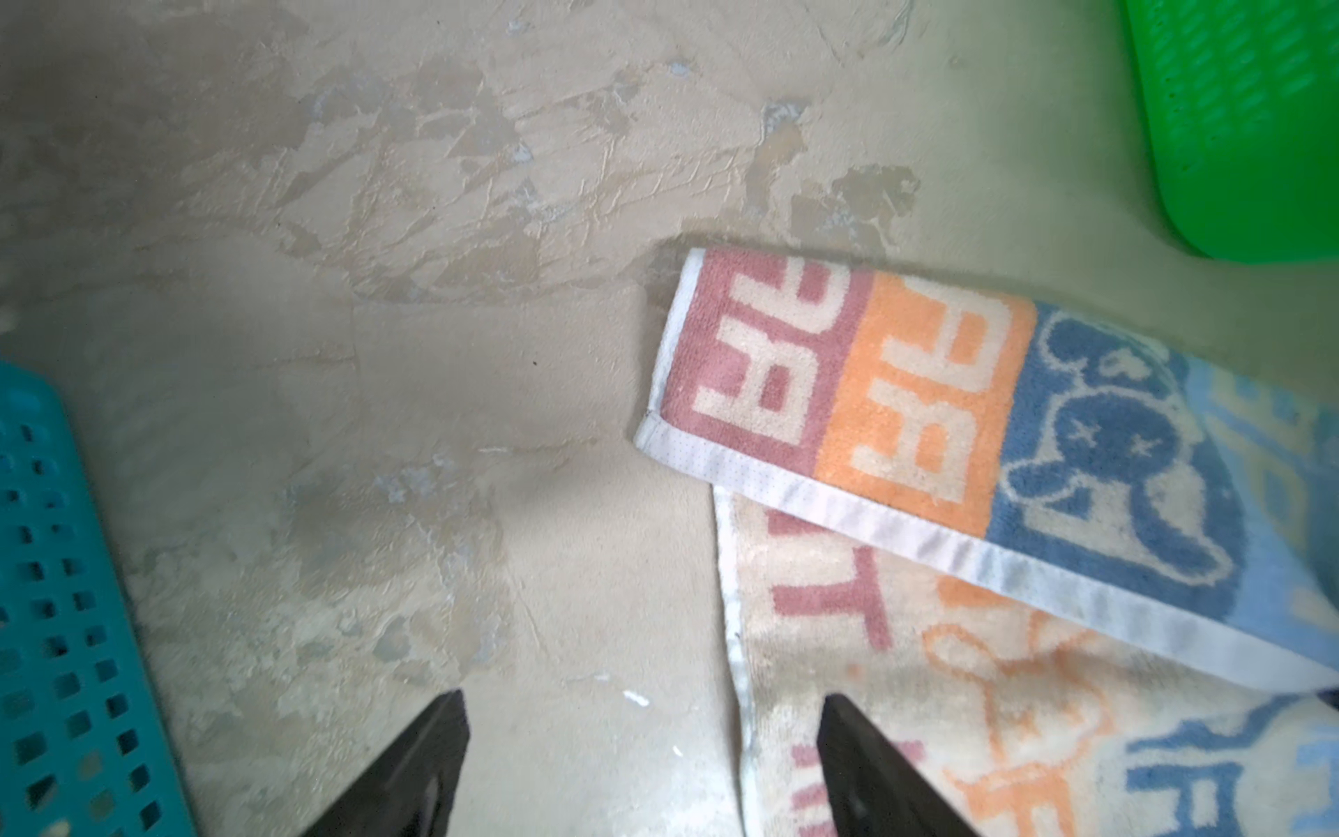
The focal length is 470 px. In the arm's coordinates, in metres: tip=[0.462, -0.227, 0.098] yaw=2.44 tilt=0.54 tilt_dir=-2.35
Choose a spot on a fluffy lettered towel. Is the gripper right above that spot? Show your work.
Fluffy lettered towel: pixel (1011, 443)
Where the gripper would land: (628, 567)
Offset right in the image: about 0.140 m
Offset up in the image: about 0.044 m
Image right, in the arm's axes = (cos(yaw), sin(yaw)) = (cos(2.44), sin(2.44)) = (-0.764, 0.645)
Image up, in the arm's axes = (-sin(yaw), cos(yaw)) = (-0.645, -0.764)
Move = offset right * image right + offset up * image up = 0.140 * (-0.764, 0.645) + 0.044 * (-0.645, -0.764) = (-0.135, 0.057) m
Target = tip + move = (0.462, -0.227) + (-0.135, 0.057) = (0.327, -0.170) m
Length of the move = sqrt((-0.135)^2 + 0.057^2) = 0.147 m
Lined up (within 0.02 m)? 0.147 >= 0.02, so no
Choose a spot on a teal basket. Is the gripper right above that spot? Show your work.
Teal basket: pixel (91, 667)
Where the gripper would land: (628, 567)
Offset right in the image: about -0.162 m
Offset up in the image: about -0.019 m
Image right, in the arm's axes = (cos(yaw), sin(yaw)) = (cos(2.44), sin(2.44)) = (-0.764, 0.645)
Image up, in the arm's axes = (-sin(yaw), cos(yaw)) = (-0.645, -0.764)
Move = offset right * image right + offset up * image up = -0.162 * (-0.764, 0.645) + (-0.019) * (-0.645, -0.764) = (0.136, -0.090) m
Target = tip + move = (0.462, -0.227) + (0.136, -0.090) = (0.598, -0.317) m
Length of the move = sqrt(0.136^2 + (-0.090)^2) = 0.163 m
Lined up (within 0.02 m)? 0.163 >= 0.02, so no
